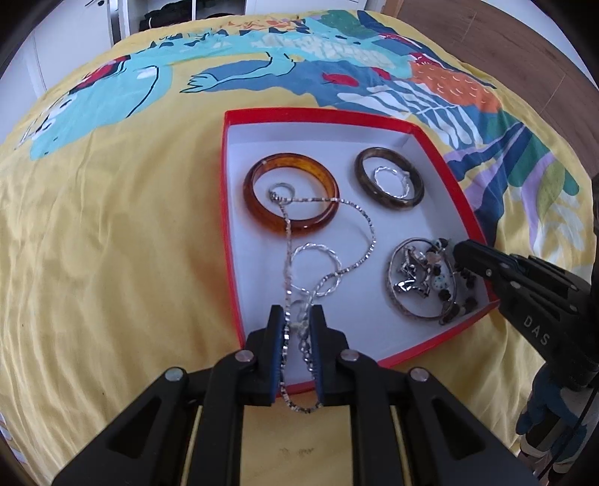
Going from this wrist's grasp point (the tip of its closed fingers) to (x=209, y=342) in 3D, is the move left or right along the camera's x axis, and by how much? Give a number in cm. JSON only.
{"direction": "left", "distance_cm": 5.3}

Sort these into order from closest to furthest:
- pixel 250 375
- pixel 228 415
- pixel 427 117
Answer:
pixel 228 415, pixel 250 375, pixel 427 117

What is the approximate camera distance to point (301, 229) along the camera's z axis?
16.0cm

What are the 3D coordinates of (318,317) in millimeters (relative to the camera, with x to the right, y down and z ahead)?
(10, 31, 105)

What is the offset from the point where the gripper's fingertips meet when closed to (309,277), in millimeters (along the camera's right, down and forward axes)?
(9, -17, 22)

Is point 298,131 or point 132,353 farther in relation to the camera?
point 298,131

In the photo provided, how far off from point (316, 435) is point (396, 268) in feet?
0.436

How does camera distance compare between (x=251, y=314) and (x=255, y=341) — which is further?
(x=251, y=314)

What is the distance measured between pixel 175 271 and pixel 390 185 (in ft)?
0.644

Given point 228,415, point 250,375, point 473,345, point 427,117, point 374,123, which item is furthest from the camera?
point 427,117

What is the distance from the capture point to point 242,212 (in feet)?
0.535

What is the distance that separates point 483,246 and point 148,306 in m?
0.243

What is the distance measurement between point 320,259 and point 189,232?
0.095 metres

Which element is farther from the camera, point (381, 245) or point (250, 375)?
point (381, 245)

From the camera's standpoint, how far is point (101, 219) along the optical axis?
0.474 feet

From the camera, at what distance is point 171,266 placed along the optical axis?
0.461 feet

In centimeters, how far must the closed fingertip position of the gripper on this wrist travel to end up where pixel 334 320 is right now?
3.0

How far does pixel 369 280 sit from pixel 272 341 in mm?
98

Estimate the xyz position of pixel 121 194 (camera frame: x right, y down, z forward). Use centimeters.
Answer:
(-15.5, -5.0, 15.5)

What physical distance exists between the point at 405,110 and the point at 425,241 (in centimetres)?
21.6

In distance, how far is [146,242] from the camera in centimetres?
14.3

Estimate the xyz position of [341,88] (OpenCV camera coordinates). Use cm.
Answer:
(6.8, -24.5, 27.6)

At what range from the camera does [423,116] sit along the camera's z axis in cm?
28.3

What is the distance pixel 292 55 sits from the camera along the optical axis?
0.315 meters

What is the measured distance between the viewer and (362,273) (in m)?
0.161

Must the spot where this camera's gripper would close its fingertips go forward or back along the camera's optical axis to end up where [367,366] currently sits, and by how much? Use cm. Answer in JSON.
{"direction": "back", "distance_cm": 6.2}

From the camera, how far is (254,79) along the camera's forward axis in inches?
9.83
